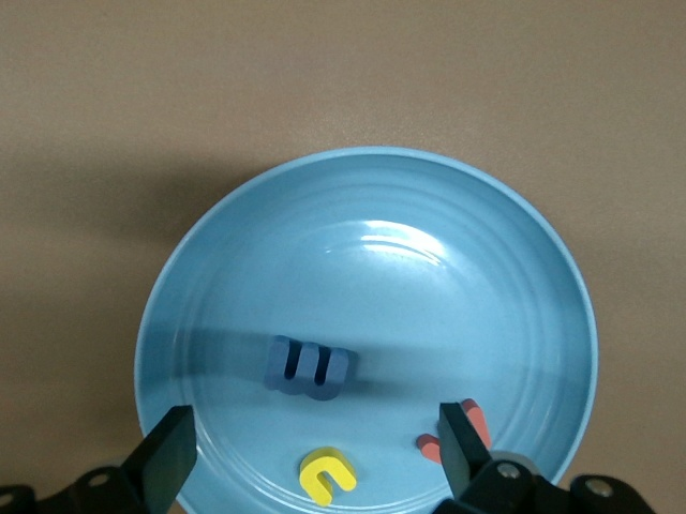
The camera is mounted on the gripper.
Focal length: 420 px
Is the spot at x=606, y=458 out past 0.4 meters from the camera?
No
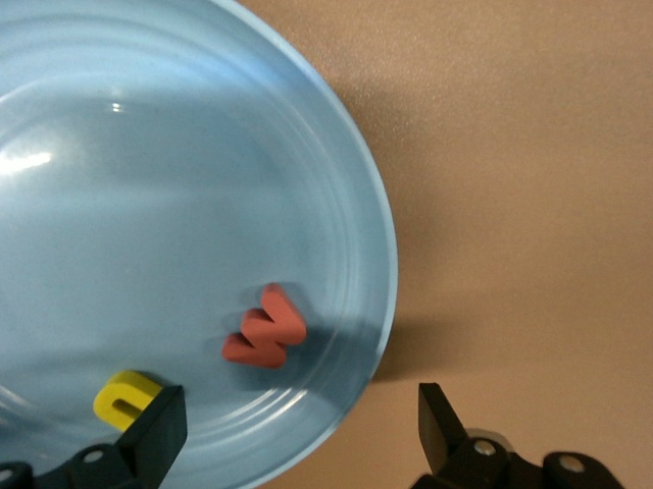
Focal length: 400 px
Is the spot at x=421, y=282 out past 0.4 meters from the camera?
No
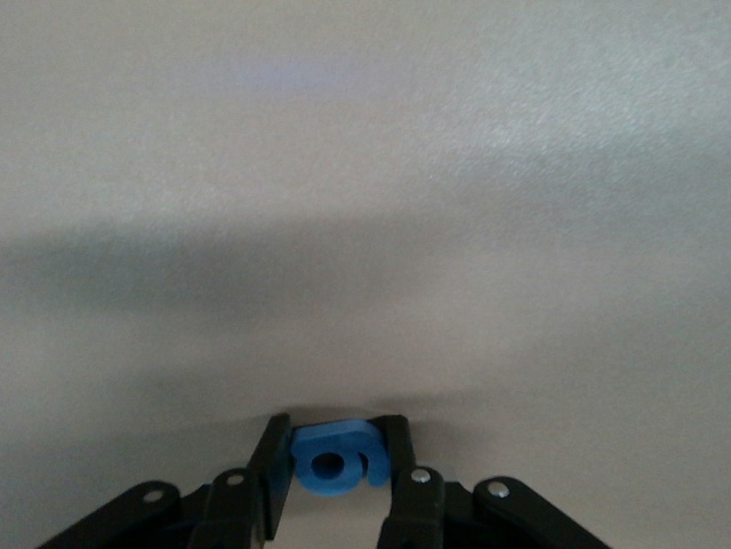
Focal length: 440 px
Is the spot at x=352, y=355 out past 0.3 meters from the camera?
No
